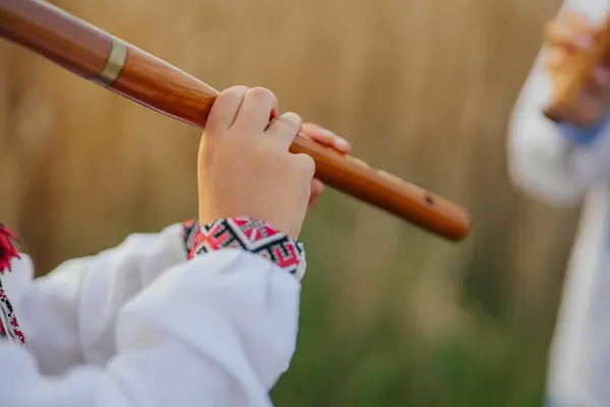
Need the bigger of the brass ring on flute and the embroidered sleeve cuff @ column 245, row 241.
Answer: embroidered sleeve cuff
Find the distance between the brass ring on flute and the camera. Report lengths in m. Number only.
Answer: 0.550
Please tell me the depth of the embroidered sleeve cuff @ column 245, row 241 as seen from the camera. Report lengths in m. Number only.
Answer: 0.538
